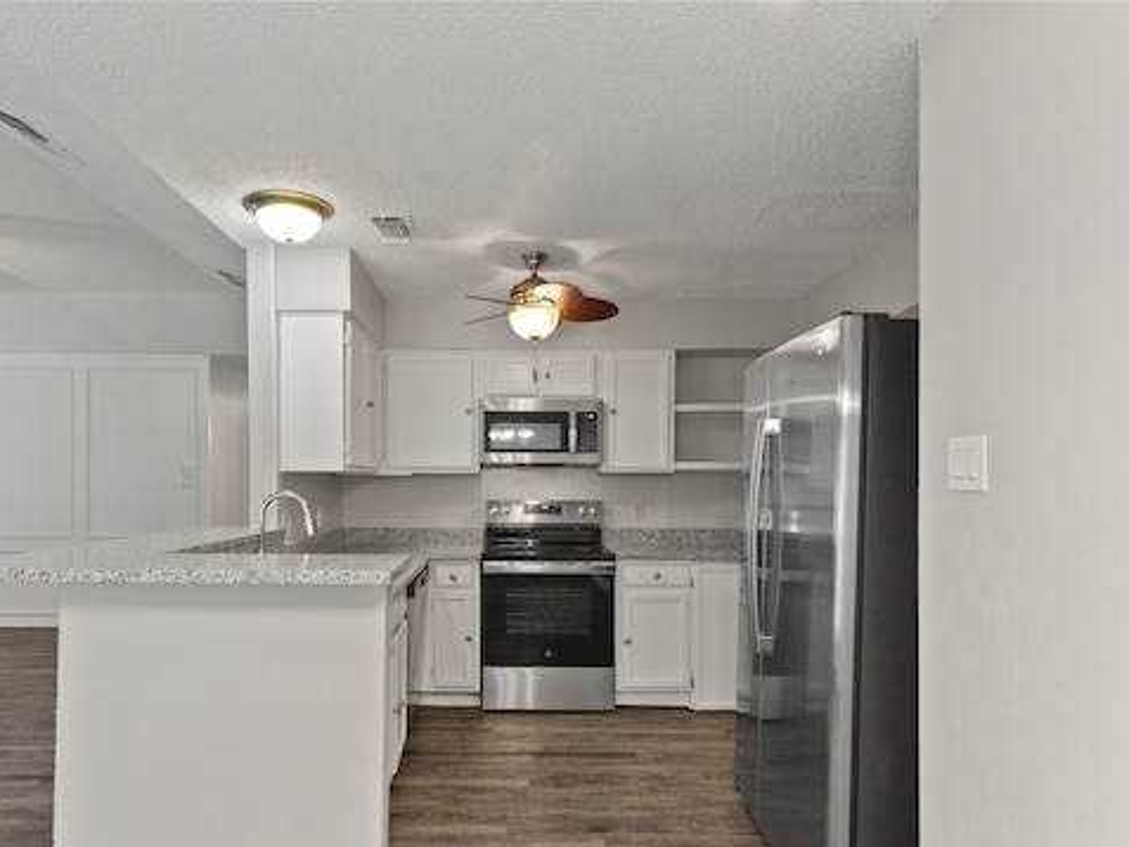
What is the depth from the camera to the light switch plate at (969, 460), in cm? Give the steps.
Edges: (967, 436), (967, 492)
Real size across the line of sight ~ 12.2 cm
Size in the image = 492 - 436 = 56 px
Focal length ~ 800 px
Distance from the camera = focal length * real size / size in the image = 800 * 12.2 / 56 = 174.3 cm
